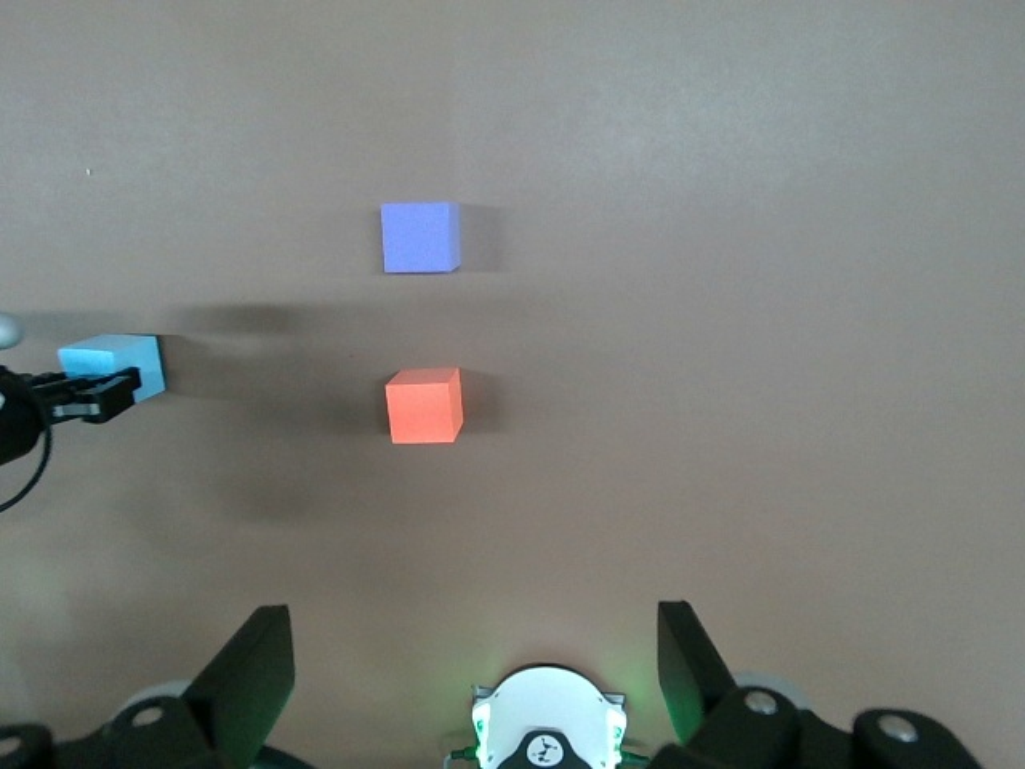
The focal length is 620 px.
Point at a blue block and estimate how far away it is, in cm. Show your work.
Pixel: (422, 231)
Endpoints: (383, 237), (458, 237)
Apparent size = 458 - 383 = 75 px
Real size ~ 6.7 cm
Distance from the camera = focal length * real size / apparent size = 620 * 6.7 / 75 = 55.4 cm
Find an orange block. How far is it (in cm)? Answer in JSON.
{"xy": [425, 396], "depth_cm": 59.1}
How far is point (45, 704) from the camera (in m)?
0.836
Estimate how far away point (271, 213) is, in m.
0.614
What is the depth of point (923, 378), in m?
0.608
